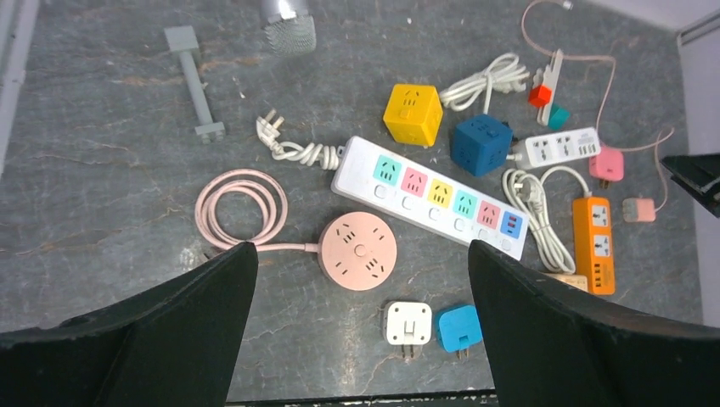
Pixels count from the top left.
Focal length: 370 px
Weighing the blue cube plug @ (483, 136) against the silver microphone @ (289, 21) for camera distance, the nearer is the silver microphone.
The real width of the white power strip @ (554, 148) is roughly 5.1 cm.
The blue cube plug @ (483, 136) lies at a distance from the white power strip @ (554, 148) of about 17.0 cm.
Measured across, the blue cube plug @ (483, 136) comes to 8.5 cm.
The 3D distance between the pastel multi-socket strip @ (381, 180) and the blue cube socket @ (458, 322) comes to 22.8 cm.
